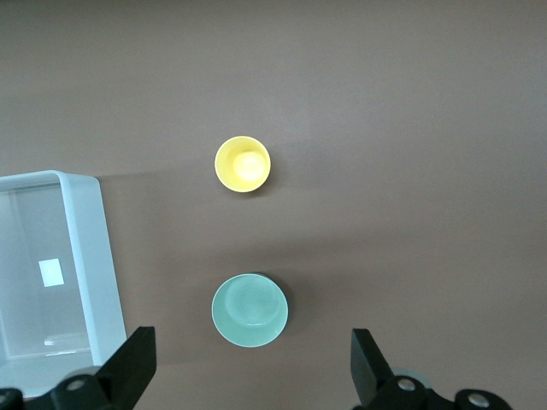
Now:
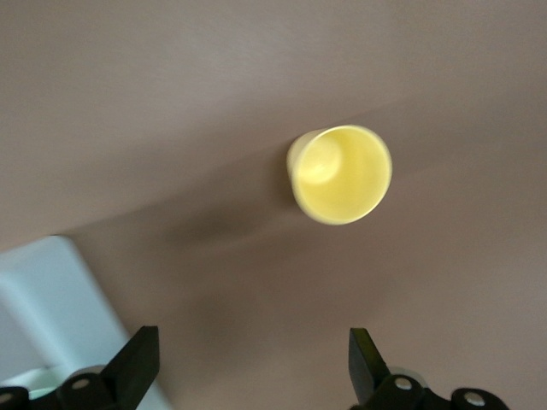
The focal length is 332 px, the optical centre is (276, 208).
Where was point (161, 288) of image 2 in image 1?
[138, 224]
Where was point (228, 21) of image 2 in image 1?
[212, 80]
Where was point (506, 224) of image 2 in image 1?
[382, 244]
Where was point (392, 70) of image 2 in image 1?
[304, 121]
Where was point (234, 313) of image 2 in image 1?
[178, 255]
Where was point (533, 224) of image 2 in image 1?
[404, 250]
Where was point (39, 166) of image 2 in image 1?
[96, 135]
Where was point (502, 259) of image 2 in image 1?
[379, 272]
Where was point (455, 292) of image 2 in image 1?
[339, 289]
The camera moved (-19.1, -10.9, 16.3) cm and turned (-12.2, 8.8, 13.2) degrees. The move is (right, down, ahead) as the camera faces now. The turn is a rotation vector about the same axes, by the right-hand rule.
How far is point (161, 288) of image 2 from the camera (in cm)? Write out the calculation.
In image 1: (138, 224)
Lens distortion: small
With the camera's turn undone = (138, 224) rotated by (12.2, -8.8, -13.2) degrees = (73, 192)
Shift in y = 192 − 288 = -96 px
Pixels from centre = 192 − 208 = -16 px
Depth = (focal length × move down − pixels from centre × move ahead) ÷ shift = (332 × (-10.9) − (-16) × 16.3) ÷ (-96) = (-3618.8 − (-260.8)) ÷ (-96) = -3358 ÷ (-96) = 35.0 cm
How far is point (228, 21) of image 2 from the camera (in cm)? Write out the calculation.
In image 1: (212, 80)
Lens distortion: small
With the camera's turn undone = (212, 80) rotated by (12.2, -8.8, -13.2) degrees = (105, 9)
Shift in x = 105 − 228 = -123 px
Pixels from centre = 105 − 276 = -171 px
Depth = (focal length × move right − pixels from centre × move ahead) ÷ shift = (332 × (-19.1) − (-171) × 16.3) ÷ (-123) = (-6341.2 − (-2787.3)) ÷ (-123) = -3553.9 ÷ (-123) = 28.9 cm
